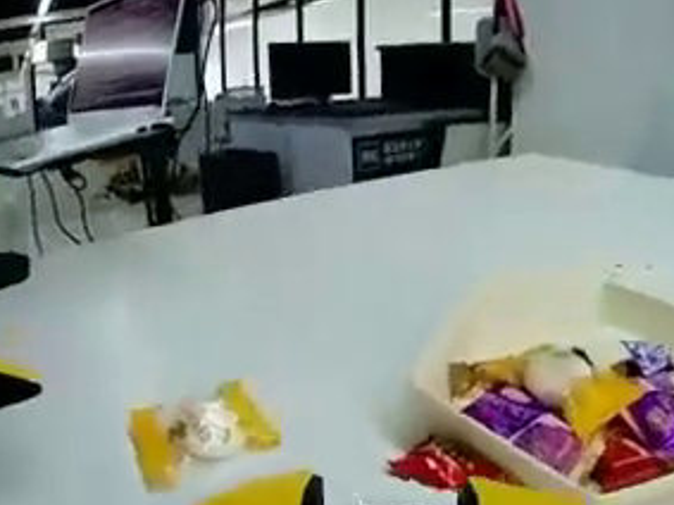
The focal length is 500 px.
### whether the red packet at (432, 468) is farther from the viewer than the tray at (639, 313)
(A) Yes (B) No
(B) No

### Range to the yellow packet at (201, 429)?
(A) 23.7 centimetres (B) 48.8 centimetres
(A) 23.7 centimetres

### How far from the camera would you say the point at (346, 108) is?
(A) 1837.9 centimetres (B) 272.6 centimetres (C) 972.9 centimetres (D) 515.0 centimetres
(B) 272.6 centimetres

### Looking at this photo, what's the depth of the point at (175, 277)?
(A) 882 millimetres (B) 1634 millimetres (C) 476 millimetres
(C) 476 millimetres

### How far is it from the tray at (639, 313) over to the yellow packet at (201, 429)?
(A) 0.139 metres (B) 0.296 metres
(B) 0.296 metres

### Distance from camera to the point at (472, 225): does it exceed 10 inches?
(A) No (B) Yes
(B) Yes

